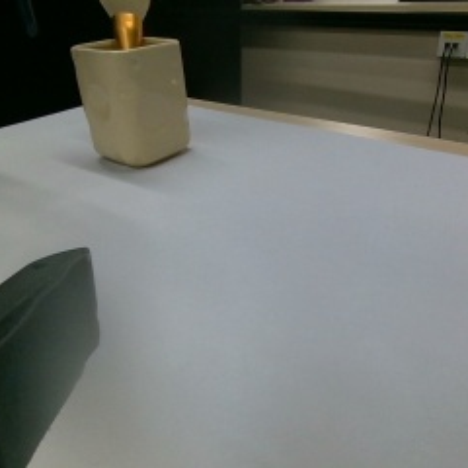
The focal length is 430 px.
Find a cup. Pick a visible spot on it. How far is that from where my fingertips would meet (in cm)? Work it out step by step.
Where the fingertips would meet: pixel (295, 258), depth ≈ 11.2 cm
Cup: pixel (133, 100), depth ≈ 37.7 cm
Forward = object depth - fingertip depth = 37.7 - 11.2 = 26.5 cm
Right of the fingertips ≈ -12.3 cm
Down from the fingertips ≈ -12.5 cm
Straight-line distance = sqrt(forward^2 + right^2 + down^2) = sqrt(26.5^2 + (-12.3)^2 + (-12.5)^2) = 31.8 cm
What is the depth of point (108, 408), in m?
0.181
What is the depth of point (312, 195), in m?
0.349
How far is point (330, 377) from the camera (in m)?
0.190
